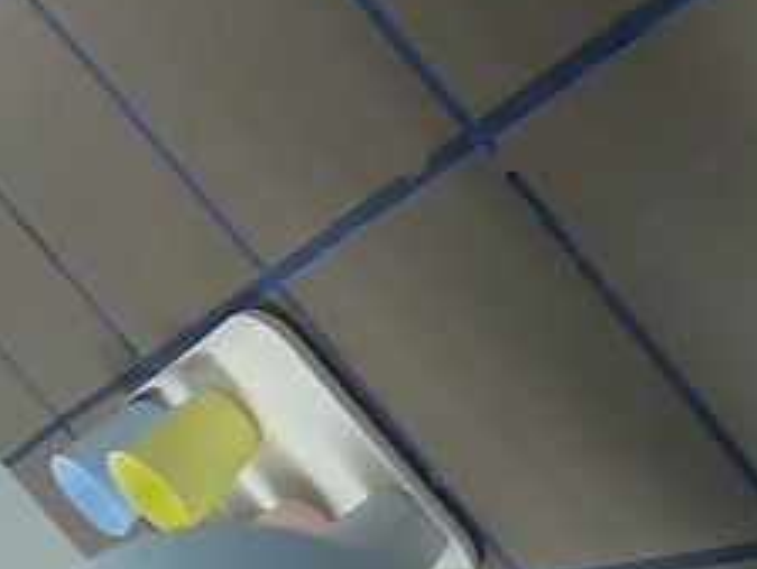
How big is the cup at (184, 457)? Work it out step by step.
Actual size ≈ 9.9 cm
Edges: (136, 506), (238, 404)
Size in pixels = sqrt((238 - 136)^2 + (506 - 404)^2) = 144 px
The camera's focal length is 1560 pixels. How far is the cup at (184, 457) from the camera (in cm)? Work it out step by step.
Depth = focal length * actual size / size in pixels = 1560 * 9.9 / 144 = 107.2 cm
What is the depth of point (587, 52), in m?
0.604
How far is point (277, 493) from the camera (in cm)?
111.3
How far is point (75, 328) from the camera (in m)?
1.194
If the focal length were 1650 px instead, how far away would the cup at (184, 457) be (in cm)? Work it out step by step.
Depth = focal length * actual size / size in pixels = 1650 * 9.9 / 144 = 113.4 cm
